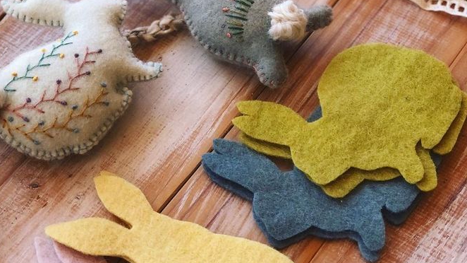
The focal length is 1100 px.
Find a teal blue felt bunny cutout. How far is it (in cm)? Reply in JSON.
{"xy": [307, 201], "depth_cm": 41.8}
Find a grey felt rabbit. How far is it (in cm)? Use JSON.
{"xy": [214, 3], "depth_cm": 44.6}
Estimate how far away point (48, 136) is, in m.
0.421
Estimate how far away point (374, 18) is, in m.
0.474
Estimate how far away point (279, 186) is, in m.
0.421
